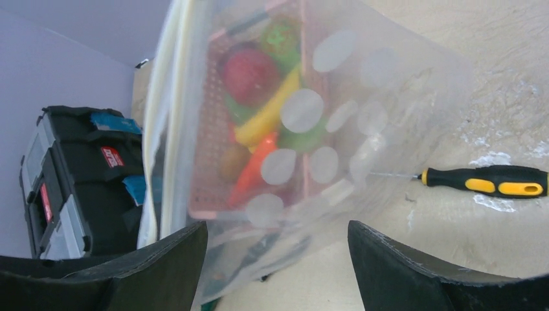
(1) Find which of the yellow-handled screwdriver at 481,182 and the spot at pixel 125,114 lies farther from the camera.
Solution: The spot at pixel 125,114.
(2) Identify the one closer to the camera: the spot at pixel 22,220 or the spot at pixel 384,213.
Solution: The spot at pixel 384,213.
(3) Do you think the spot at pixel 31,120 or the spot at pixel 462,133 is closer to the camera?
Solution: The spot at pixel 462,133.
